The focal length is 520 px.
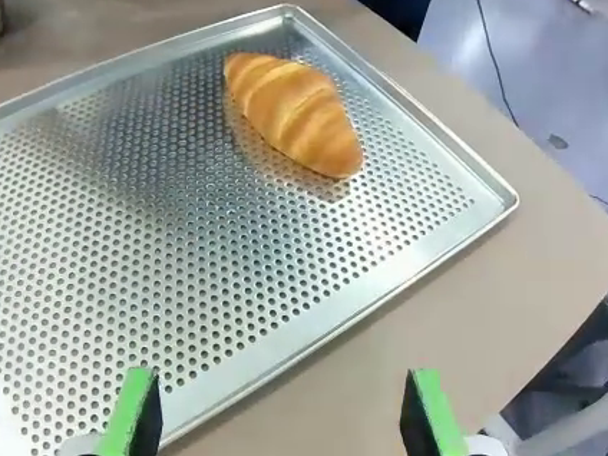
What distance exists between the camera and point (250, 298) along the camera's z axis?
0.315 meters

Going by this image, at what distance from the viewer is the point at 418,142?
0.417 metres

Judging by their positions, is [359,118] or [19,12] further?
[19,12]

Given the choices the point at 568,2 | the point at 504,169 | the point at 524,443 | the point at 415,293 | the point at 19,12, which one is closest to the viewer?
the point at 415,293

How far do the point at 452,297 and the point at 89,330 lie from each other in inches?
9.16

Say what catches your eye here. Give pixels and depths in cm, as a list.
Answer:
- croissant (294,109): 36.0 cm

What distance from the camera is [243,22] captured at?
0.478m

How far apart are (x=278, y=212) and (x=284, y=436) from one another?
0.498ft

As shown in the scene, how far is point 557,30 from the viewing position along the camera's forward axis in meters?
2.409

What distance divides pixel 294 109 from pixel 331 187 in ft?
0.204

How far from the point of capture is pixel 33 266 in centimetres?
30.7

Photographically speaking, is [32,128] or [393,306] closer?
[393,306]

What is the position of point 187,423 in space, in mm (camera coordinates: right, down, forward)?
(-61, 103, 256)

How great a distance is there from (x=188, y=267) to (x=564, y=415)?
4.031 ft

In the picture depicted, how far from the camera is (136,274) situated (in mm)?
316

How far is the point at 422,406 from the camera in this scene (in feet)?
0.400

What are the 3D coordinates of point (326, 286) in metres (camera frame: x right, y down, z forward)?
(0.014, 0.037, 0.327)

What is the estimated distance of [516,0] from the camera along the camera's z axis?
2.513 metres
